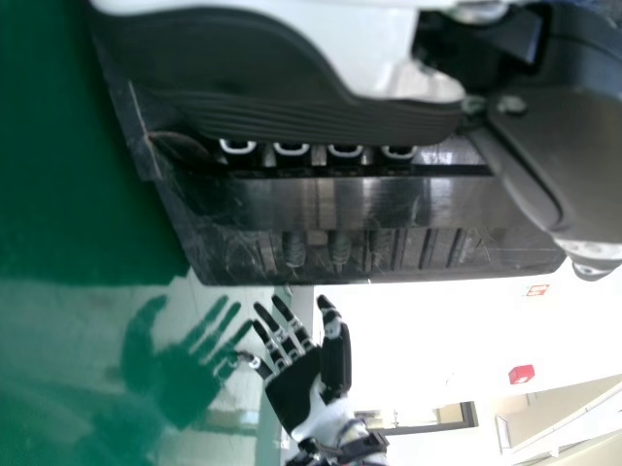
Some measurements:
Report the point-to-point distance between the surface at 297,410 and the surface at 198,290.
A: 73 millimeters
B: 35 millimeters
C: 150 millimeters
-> C
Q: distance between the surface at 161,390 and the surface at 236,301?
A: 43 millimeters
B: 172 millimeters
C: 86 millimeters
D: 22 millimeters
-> B
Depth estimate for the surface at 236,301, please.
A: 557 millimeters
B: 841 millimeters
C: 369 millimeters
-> C
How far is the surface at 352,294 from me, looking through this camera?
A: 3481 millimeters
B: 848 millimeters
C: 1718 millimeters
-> B
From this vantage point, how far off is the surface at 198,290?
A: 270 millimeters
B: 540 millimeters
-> A
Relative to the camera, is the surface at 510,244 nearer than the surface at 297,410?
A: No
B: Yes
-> B
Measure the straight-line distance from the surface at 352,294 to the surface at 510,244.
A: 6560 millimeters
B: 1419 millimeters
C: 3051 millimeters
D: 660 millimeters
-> D
